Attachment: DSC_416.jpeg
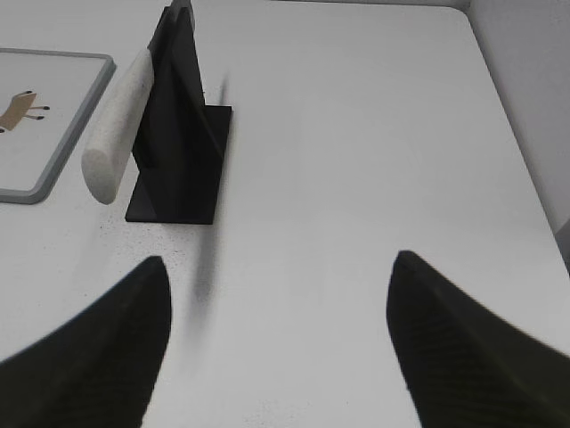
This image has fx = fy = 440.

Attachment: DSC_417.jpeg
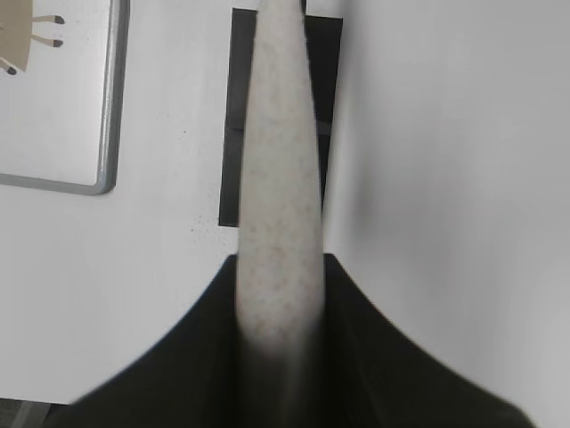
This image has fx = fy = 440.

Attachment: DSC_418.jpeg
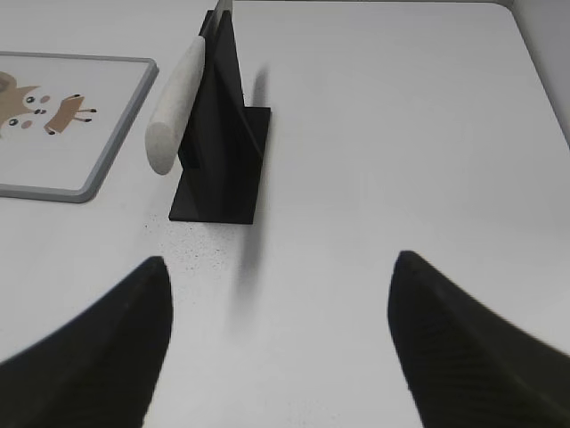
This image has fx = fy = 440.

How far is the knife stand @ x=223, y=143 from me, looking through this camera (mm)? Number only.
392
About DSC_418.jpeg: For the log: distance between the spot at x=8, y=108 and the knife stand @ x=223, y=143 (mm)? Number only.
289
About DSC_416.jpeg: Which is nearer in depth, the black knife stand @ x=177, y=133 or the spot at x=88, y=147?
spot at x=88, y=147
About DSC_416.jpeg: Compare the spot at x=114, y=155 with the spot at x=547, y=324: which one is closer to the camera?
spot at x=114, y=155
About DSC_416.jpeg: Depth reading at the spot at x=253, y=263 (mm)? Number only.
372
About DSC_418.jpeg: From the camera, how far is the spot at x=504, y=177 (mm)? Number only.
419
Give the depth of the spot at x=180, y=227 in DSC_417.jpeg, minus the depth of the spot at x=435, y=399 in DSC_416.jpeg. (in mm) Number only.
246
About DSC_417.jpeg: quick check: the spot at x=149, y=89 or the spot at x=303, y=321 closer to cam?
spot at x=303, y=321
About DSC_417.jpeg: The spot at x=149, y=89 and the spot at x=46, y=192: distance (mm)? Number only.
110
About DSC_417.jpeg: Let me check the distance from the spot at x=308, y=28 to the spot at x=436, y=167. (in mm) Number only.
140
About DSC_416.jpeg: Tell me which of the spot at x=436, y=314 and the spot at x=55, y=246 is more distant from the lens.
spot at x=55, y=246
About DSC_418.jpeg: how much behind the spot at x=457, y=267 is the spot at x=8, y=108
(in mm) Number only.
139
